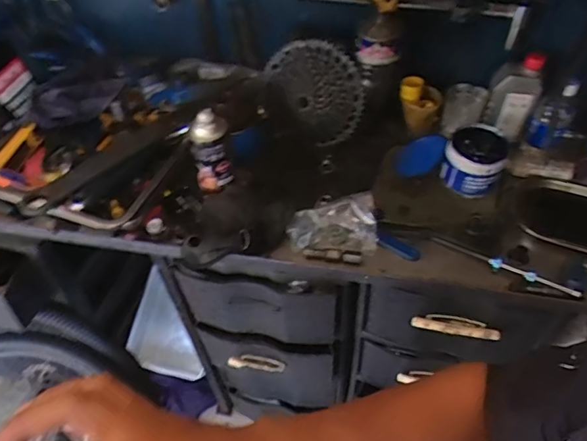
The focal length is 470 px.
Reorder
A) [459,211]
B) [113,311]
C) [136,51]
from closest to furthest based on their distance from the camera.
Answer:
[459,211], [136,51], [113,311]

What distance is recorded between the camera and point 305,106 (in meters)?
0.88

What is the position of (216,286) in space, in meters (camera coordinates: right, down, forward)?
(-0.137, 0.118, 0.841)

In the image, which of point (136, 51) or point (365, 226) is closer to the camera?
point (365, 226)

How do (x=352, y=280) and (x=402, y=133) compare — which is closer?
(x=352, y=280)

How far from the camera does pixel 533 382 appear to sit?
0.34 meters

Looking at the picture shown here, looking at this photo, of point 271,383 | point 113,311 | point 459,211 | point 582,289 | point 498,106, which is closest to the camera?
point 582,289

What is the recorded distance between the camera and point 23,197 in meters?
0.74

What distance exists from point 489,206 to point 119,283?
100.1cm

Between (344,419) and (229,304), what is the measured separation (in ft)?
1.83

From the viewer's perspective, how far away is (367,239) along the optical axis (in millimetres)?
775

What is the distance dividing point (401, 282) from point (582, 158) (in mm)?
481

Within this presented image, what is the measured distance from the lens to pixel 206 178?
31.77 inches

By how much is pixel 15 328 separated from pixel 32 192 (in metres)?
0.39

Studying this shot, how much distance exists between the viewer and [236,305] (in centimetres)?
87.9

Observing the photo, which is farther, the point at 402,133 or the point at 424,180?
the point at 402,133

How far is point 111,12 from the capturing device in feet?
3.03

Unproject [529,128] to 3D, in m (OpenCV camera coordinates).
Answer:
(0.443, -0.172, 0.880)

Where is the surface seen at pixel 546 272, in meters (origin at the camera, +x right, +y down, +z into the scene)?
(0.430, 0.087, 0.794)

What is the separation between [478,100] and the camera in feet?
3.00

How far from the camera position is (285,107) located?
3.032 feet

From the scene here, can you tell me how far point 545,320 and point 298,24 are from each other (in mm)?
673

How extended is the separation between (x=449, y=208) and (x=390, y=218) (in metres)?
0.10
